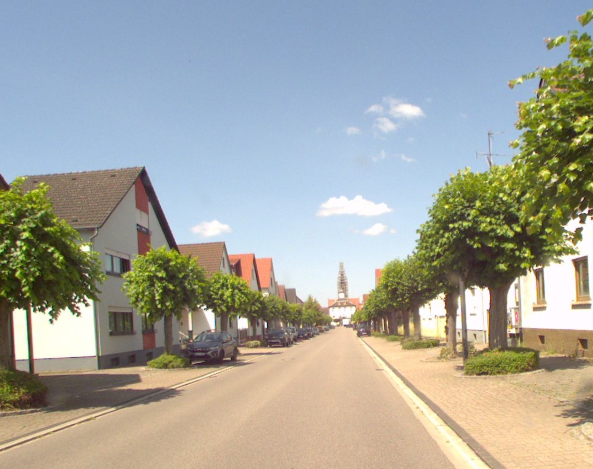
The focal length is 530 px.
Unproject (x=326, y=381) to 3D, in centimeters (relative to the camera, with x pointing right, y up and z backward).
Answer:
(84, -398, -1420)

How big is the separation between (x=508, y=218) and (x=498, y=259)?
3.59 ft

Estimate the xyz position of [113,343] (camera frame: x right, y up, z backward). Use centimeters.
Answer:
(-839, -507, -2503)

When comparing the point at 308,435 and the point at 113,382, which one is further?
the point at 113,382

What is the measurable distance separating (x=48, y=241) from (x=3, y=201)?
4.16 feet

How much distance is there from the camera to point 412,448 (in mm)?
6201

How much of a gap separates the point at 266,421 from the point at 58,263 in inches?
239

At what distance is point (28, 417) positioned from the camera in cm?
1068

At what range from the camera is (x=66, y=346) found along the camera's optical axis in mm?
23685

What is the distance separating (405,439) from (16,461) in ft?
16.4

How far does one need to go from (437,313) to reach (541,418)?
1456 inches

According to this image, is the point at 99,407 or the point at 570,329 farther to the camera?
the point at 570,329

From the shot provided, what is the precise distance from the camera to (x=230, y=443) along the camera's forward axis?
6802 millimetres

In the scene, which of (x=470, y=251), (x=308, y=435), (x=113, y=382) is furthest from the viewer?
(x=113, y=382)

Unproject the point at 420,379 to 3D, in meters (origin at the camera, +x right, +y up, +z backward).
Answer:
(3.28, -3.75, -13.37)

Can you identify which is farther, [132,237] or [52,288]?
[132,237]

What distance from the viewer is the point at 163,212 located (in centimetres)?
3314

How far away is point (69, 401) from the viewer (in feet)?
42.4

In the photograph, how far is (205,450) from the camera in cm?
654

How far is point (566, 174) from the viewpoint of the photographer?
5.19m

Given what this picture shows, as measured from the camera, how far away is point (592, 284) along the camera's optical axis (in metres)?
14.8

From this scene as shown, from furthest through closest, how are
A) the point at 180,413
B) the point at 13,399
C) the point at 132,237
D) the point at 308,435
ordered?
the point at 132,237 → the point at 13,399 → the point at 180,413 → the point at 308,435

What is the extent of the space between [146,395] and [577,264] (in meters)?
13.3
